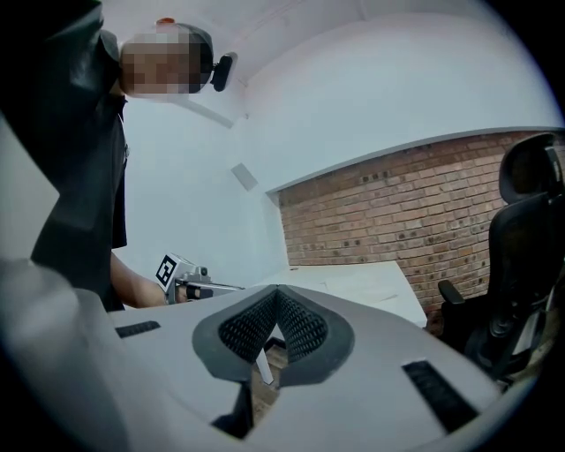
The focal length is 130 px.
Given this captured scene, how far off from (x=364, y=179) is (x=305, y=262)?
771mm

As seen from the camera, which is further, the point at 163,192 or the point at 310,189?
the point at 310,189

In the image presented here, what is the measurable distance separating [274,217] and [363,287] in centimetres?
85.8

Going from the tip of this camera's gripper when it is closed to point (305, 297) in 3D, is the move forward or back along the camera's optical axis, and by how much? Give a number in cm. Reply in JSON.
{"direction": "back", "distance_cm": 2.2}

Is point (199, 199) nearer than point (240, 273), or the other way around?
point (199, 199)

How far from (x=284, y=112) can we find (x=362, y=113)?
67.9cm

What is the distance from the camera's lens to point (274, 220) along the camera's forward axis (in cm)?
117.4

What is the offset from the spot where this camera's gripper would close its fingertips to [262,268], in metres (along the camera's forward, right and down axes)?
(0.959, -0.120, 0.329)

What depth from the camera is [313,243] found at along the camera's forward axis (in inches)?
40.69

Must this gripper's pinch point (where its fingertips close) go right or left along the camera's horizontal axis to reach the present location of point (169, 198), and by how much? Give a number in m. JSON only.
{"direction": "left", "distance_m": 0.662}

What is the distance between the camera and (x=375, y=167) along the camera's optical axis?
757mm

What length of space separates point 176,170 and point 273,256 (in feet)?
3.134

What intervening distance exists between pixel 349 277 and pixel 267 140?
49.33 inches

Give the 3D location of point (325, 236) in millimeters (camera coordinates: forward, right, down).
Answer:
(980, 357, 104)

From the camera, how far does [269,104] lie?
113.2 cm

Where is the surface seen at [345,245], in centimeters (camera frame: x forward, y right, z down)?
(88.7, 48.0, 16.7)

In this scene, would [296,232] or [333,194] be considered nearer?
[333,194]

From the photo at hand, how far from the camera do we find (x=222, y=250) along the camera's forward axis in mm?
910

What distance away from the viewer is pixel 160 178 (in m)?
0.650

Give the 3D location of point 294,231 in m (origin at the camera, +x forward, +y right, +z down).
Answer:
(1.143, 0.140, 0.080)

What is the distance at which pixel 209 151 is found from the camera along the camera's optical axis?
956mm

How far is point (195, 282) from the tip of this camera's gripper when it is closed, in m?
0.196

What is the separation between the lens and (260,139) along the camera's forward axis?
46.43 inches

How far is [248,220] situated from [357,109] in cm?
119.9

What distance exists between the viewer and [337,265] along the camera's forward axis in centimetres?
90.9
